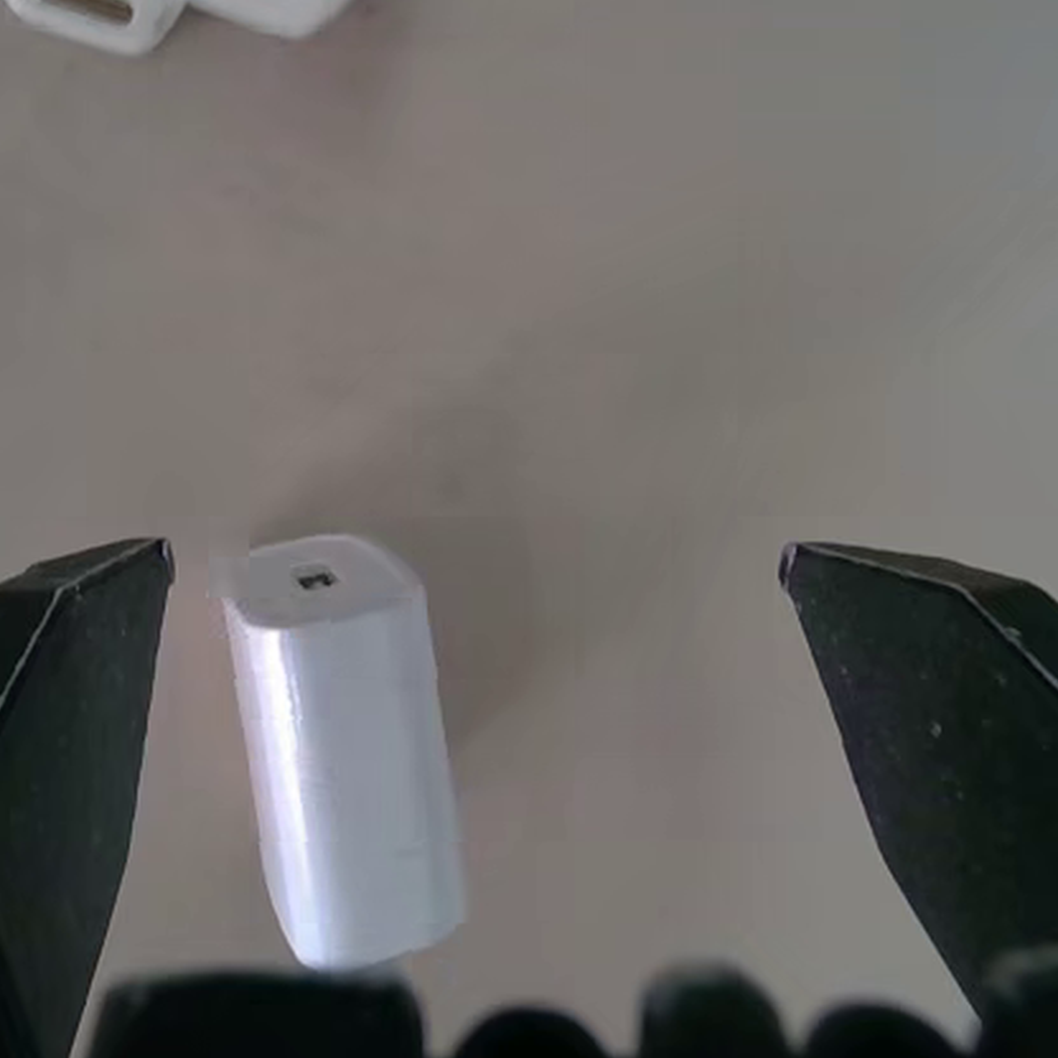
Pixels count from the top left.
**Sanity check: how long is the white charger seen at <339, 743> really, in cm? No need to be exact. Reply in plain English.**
The object referred to as the white charger seen at <339, 743> is roughly 6 cm long.

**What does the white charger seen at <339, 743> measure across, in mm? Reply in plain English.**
The real width of the white charger seen at <339, 743> is roughly 25 mm.

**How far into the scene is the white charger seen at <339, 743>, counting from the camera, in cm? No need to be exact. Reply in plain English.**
The white charger seen at <339, 743> appears at a camera distance of 12 cm.

